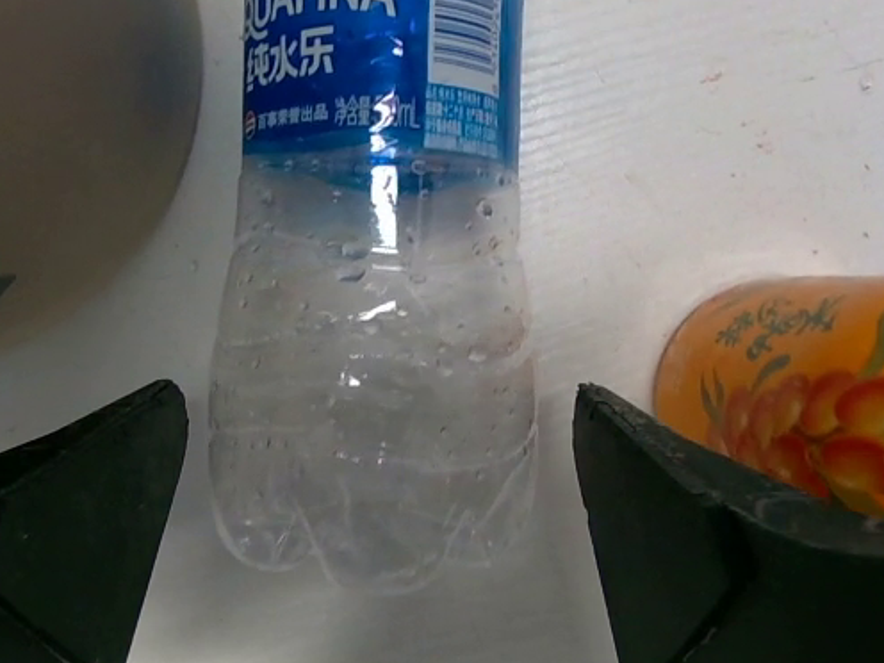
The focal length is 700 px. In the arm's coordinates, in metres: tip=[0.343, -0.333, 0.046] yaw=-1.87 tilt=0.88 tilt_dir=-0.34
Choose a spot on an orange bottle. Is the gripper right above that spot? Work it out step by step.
Orange bottle: at (840, 384)
Going straight down, the gripper lands at: (376, 382)
Offset right in the image ≈ 0.075 m
Offset up in the image ≈ 0.007 m
Image right, in the arm's axes = (cos(yaw), sin(yaw)) = (cos(-1.87), sin(-1.87)) = (-0.295, -0.956)
Image up, in the arm's axes = (-sin(yaw), cos(yaw)) = (0.956, -0.295)
Move = offset right * image right + offset up * image up = 0.075 * (-0.295, -0.956) + 0.007 * (0.956, -0.295) = (-0.015, -0.074) m
New position = tip + move = (0.343, -0.333) + (-0.015, -0.074) = (0.328, -0.407) m
Distance to move = sqrt((-0.015)^2 + (-0.074)^2) = 0.076 m
Lined up (within 0.02 m)? 0.076 >= 0.02, so no
